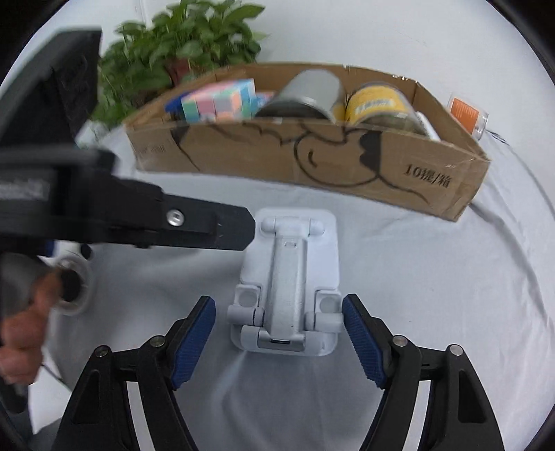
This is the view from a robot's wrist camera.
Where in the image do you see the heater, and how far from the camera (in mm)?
not in frame
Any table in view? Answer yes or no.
yes
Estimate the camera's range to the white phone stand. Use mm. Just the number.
118
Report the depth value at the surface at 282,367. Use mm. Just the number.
115
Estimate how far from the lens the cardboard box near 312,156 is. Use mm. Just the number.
171
